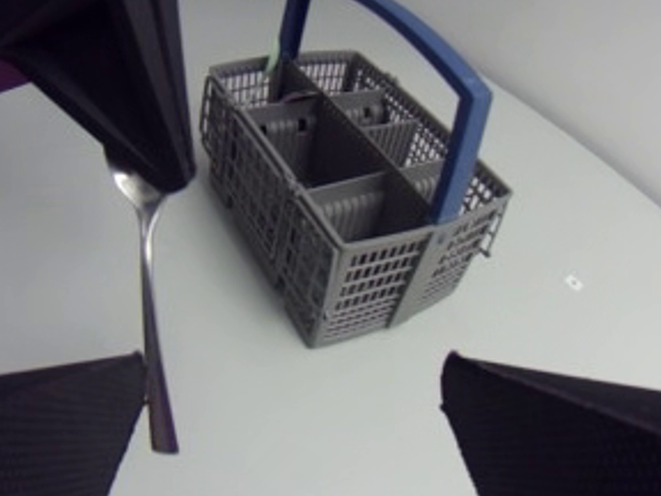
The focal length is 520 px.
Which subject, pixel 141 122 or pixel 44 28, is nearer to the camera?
pixel 44 28

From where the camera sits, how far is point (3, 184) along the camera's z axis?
432 mm

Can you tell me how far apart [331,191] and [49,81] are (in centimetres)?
21.9

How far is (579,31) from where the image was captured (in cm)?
62.5

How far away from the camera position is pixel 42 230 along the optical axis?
406mm

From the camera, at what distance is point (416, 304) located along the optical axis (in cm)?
39.3

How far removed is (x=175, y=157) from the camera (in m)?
0.166

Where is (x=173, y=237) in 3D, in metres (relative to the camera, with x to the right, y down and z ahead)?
(-0.133, -0.008, 0.428)

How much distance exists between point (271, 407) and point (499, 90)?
606 mm

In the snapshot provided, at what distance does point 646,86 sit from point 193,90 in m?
0.588

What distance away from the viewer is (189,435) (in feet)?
1.039

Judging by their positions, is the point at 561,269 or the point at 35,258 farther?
the point at 561,269

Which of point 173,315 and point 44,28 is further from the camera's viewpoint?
point 173,315

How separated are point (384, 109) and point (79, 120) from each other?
1.111ft

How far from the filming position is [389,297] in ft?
1.200

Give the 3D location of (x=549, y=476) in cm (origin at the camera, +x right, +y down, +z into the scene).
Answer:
(3.2, 3.3, 6.5)

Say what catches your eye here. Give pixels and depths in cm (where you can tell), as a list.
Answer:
- basket (356, 191): 35.5 cm
- spoon (150, 315)

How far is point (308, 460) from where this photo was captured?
32.1 centimetres
